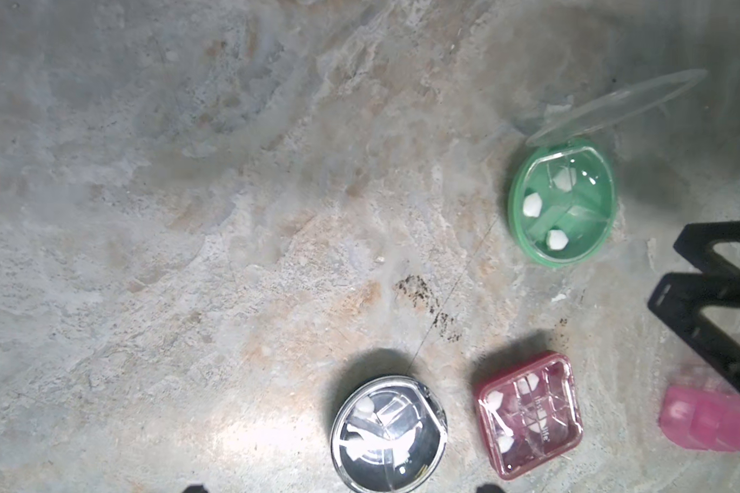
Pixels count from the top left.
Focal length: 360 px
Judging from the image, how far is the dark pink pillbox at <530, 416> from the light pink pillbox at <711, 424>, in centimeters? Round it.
About 15 centimeters.

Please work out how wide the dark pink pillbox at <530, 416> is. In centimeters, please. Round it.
About 7 centimeters.

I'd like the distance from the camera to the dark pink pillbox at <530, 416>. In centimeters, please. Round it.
About 24 centimeters.

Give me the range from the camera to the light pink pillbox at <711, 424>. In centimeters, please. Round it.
About 27 centimeters.

